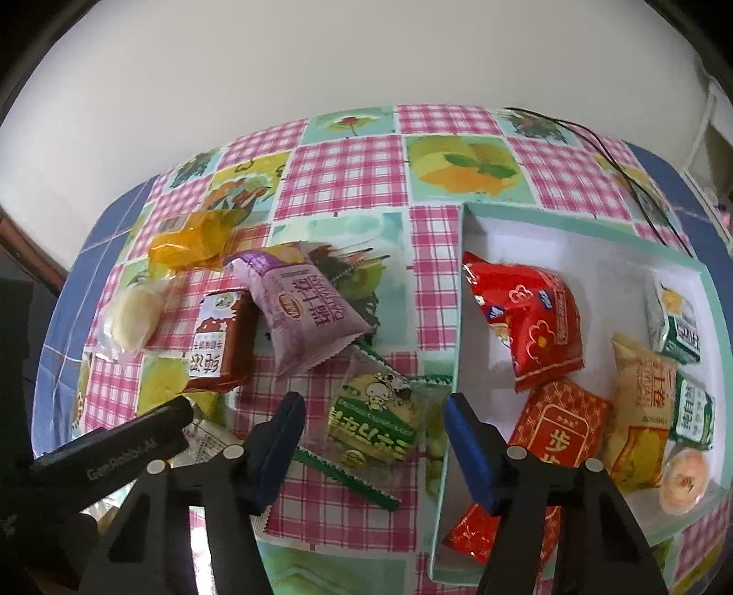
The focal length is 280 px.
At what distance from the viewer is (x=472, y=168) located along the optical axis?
8.92 inches

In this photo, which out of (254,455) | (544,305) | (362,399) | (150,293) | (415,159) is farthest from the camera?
(415,159)

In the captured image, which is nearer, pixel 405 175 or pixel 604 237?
pixel 604 237

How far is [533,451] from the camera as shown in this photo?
117 mm

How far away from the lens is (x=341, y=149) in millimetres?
264

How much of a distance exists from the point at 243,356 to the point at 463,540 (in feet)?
0.553

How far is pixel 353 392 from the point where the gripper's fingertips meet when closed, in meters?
0.019

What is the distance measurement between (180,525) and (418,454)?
0.415ft

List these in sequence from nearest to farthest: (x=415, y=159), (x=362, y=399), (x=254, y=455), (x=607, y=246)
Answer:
(x=254, y=455) < (x=362, y=399) < (x=607, y=246) < (x=415, y=159)

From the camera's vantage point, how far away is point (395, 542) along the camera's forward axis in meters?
0.124

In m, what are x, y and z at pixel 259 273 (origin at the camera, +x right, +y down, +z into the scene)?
(-0.068, -0.030, 0.161)

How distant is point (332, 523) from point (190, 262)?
0.240 metres

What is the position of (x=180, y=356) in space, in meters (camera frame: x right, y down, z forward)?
(-0.158, 0.028, 0.194)

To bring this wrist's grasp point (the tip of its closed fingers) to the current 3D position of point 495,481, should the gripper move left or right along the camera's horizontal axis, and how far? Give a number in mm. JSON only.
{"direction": "right", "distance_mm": 33}

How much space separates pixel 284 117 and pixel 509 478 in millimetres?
456

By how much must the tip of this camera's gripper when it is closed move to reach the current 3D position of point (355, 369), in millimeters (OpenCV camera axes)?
(-10, -11, 24)

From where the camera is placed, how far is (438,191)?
220 millimetres

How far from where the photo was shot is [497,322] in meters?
0.147

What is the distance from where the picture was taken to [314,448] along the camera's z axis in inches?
5.78

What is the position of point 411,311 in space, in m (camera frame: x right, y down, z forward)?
(0.026, -0.007, 0.182)

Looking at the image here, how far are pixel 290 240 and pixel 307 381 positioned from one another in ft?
0.398

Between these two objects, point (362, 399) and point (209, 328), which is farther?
point (209, 328)

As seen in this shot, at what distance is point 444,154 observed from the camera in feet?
0.785

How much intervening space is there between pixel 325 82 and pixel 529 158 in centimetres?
27.8

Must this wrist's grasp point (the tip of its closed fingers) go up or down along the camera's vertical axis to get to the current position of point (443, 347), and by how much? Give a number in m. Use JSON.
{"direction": "up", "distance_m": 0.021}

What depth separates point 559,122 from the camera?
0.252 m

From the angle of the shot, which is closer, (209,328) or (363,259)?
(209,328)
